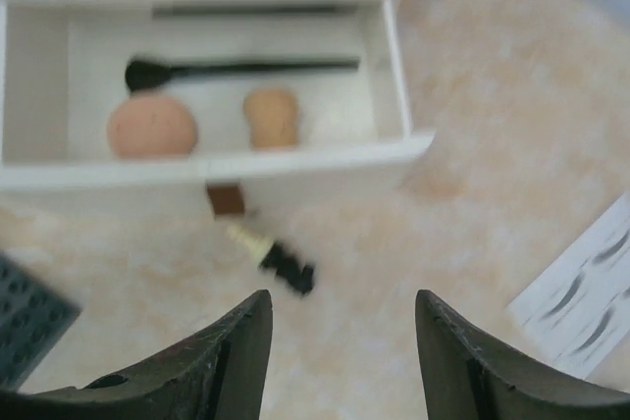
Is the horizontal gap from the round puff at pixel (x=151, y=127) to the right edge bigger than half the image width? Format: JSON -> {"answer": "yes"}
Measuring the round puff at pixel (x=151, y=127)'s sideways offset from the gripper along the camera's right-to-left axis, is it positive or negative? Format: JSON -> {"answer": "positive"}
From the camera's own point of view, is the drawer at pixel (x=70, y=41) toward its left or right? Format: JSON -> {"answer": "left"}
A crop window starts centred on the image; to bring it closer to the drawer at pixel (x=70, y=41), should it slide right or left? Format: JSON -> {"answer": "left"}
